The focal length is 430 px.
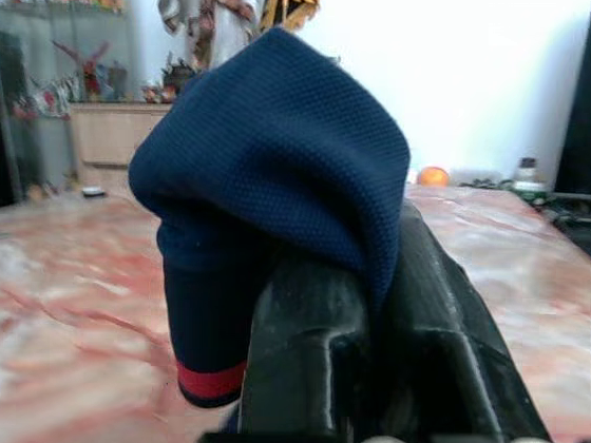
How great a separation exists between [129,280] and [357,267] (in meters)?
0.404

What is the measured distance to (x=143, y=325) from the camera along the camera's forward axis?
0.335 metres

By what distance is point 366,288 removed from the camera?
2.45 inches

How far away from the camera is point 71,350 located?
29.9 centimetres

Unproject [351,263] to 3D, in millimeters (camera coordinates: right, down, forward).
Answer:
(8, 6, 62)

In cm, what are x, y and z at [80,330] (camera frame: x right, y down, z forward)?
(-16.6, 8.5, 32.4)

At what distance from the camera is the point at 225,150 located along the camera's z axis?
0.197 feet

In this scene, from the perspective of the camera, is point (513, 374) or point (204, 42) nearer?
point (513, 374)

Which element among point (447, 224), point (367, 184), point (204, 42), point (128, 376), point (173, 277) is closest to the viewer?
point (367, 184)

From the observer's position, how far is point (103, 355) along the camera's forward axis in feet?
0.960

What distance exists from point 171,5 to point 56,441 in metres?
1.447

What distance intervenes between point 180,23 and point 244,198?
5.099 feet

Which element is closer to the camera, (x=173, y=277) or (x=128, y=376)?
(x=173, y=277)

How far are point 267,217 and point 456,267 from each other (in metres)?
0.032

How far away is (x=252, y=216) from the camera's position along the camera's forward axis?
6.2cm

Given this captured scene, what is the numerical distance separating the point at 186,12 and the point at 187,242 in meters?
1.498

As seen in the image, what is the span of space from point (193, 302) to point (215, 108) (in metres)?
0.040

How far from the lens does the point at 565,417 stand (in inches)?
9.82

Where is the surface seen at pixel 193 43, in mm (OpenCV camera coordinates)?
(-332, -580, 1388)

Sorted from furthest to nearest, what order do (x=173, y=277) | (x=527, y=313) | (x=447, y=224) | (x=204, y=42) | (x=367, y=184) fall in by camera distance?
(x=204, y=42)
(x=447, y=224)
(x=527, y=313)
(x=173, y=277)
(x=367, y=184)

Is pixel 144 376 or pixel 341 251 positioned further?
pixel 144 376

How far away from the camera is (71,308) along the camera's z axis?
0.361 m

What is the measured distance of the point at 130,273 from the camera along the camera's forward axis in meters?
0.437
